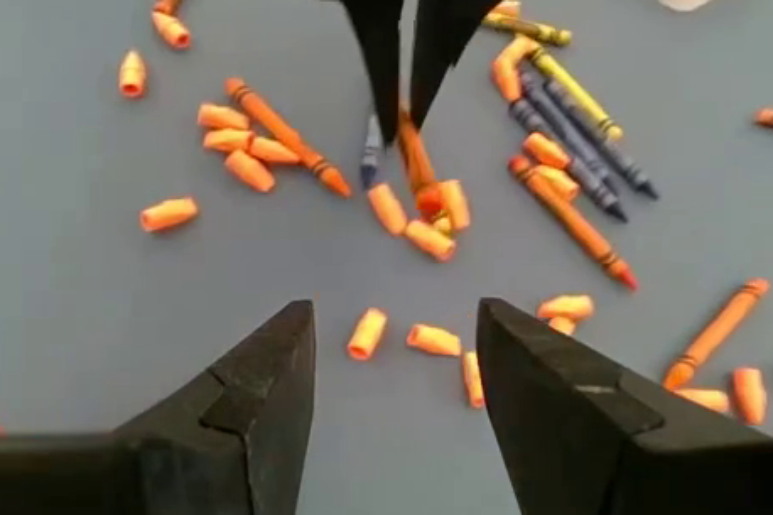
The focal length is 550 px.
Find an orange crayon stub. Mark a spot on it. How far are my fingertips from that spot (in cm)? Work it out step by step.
Where the fingertips would meet: pixel (397, 333), depth ≈ 10.9 cm
Orange crayon stub: pixel (167, 215), depth ≈ 25.4 cm
Ahead = object depth − fingertip depth = 25.4 − 10.9 = 14.5 cm
Right of the fingertips ≈ -9.2 cm
Down from the fingertips ≈ -3.0 cm
Total distance = √(ahead² + right² + down²) = √(14.5² + (-9.2)² + (-3.0)²) = 17.4 cm
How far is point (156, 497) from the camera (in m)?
0.037
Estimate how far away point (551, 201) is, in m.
0.291
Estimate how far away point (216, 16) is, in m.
0.322
